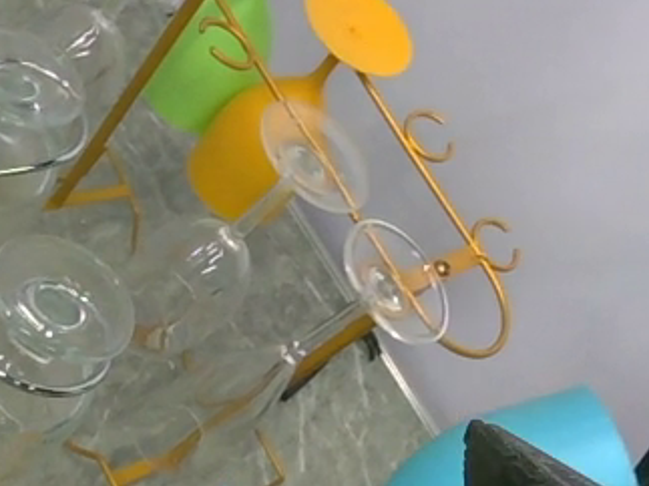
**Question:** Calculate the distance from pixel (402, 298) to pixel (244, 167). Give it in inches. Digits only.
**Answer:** 7.6

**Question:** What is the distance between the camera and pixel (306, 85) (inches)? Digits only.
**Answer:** 22.6

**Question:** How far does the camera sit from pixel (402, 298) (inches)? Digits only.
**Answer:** 17.4

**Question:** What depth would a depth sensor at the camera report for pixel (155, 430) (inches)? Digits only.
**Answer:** 27.6

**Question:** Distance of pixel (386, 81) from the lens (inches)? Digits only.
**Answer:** 37.2

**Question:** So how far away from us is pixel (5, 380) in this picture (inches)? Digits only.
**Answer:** 10.8

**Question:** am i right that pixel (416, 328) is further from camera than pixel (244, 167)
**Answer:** No.

